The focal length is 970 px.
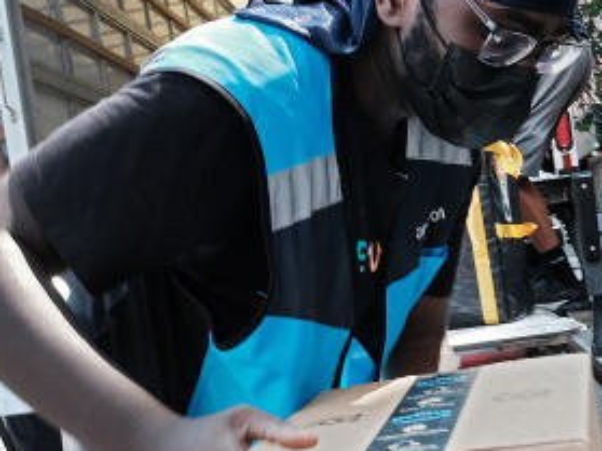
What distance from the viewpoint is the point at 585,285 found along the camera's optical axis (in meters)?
7.15

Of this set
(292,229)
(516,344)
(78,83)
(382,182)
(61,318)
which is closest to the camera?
(61,318)

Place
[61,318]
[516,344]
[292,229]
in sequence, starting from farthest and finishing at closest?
1. [516,344]
2. [292,229]
3. [61,318]

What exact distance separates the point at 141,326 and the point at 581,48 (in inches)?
37.2

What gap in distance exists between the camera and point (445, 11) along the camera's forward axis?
1.49 meters

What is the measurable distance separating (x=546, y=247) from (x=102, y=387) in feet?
21.9

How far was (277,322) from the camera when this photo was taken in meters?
1.42

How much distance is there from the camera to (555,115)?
14.1 feet

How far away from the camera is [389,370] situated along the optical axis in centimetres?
201

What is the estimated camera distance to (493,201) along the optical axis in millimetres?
5319

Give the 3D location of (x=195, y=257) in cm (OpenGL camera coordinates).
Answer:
(-15, -5, -138)

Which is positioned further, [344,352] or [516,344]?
[516,344]

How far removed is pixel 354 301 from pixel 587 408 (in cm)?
49

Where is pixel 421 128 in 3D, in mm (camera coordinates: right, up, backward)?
(213, 170, -1699)

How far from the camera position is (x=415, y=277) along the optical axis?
1.83 meters

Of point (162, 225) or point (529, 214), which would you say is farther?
point (529, 214)

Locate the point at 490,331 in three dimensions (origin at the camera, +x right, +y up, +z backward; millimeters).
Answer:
(993, -553, -4986)

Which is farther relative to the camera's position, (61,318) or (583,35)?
(583,35)

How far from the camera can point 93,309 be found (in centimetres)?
142

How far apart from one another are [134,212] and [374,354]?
2.26 ft

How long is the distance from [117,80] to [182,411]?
552cm

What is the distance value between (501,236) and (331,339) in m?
3.95

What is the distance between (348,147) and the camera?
152cm
